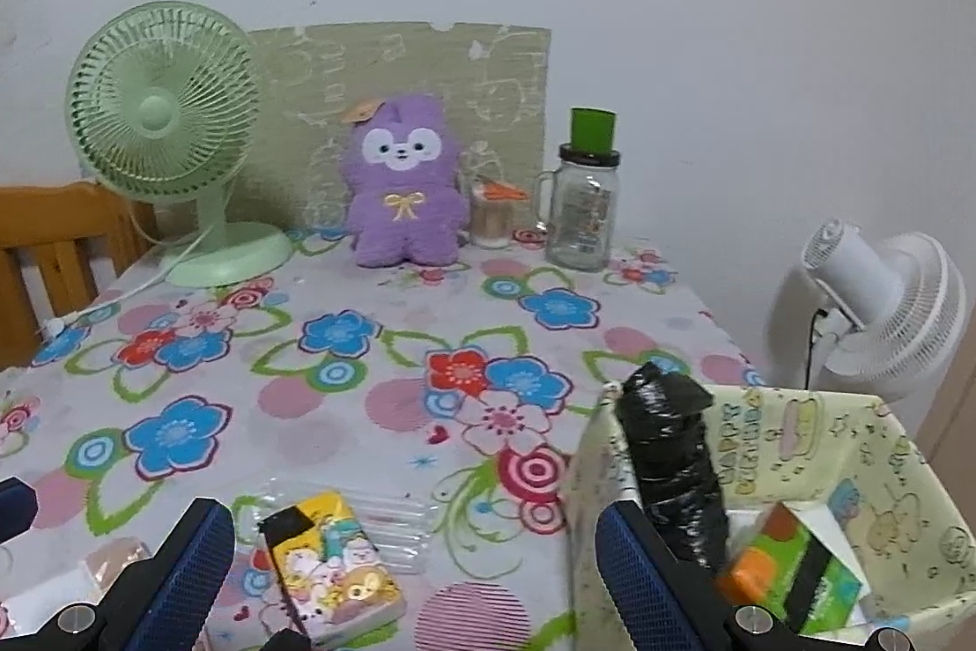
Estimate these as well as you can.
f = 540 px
Would shifting the green lid to the left, in the camera's view, reduce its clearance from the green desk fan seen at (172, 130)? Answer: Yes
If each had a box made to fit it snugly and you swapped their boxes, which would not fit in its new box, the yellow cartoon tissue pack seen at (335, 566) or the purple plush toy? Answer: The purple plush toy
To line the purple plush toy up horizontally with the green lid in the image, which way should it slide, left or right? Answer: Right
Suppose a life-size photo of the yellow cartoon tissue pack seen at (335, 566) is scaled to the real-world size of the purple plush toy. Does it get reduced? Answer: No
Which way, left or right, should you tell someone standing behind the camera and facing the same way to turn so the green desk fan seen at (172, 130) is straight ahead? Answer: Left
If the orange-green pack seen at (793, 575) tows the purple plush toy behind it, which way is the pair heading in the image, left or right? Answer: Right
